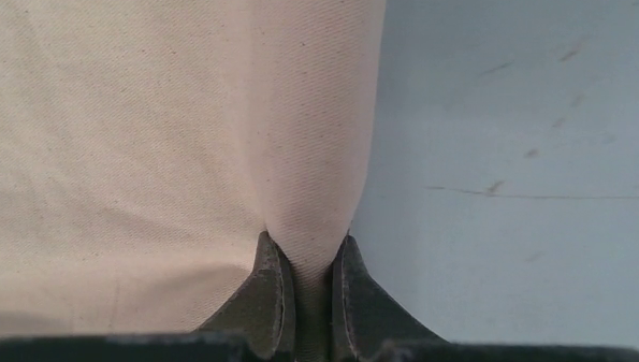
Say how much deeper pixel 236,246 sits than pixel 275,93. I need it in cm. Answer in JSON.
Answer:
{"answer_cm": 3}
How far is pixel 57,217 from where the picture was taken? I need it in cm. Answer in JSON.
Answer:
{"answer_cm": 16}
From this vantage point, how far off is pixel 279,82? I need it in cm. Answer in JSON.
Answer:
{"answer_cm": 13}
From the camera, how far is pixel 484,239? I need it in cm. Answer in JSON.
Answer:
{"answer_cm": 20}
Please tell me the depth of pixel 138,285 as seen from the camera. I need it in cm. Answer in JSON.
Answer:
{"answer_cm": 17}
